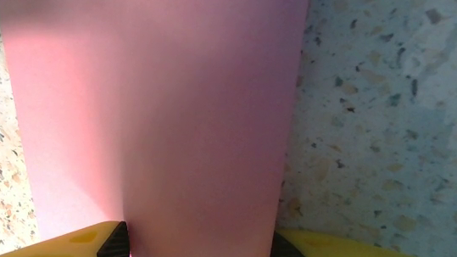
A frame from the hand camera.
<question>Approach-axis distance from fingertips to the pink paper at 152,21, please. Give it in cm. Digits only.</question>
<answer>1.1</answer>
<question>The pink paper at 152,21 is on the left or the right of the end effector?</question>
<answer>left</answer>
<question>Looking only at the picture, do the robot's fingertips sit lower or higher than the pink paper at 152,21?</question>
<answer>lower</answer>
